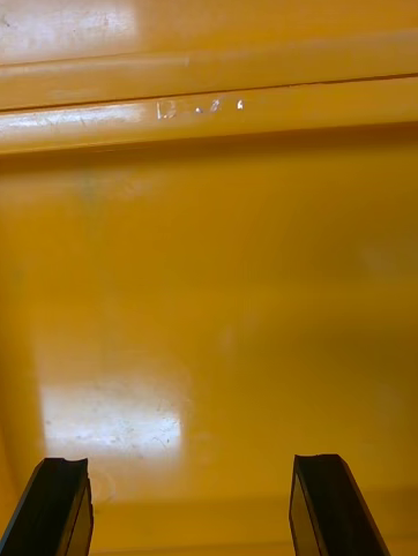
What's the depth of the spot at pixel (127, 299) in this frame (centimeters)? 25.5 cm
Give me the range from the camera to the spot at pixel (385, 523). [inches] 12.2 in
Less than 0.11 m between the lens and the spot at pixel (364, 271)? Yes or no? No
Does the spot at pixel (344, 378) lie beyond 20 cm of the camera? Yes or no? Yes
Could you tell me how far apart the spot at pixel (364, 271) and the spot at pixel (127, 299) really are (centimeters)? 13.2 cm
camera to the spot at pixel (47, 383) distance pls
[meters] 0.274 m
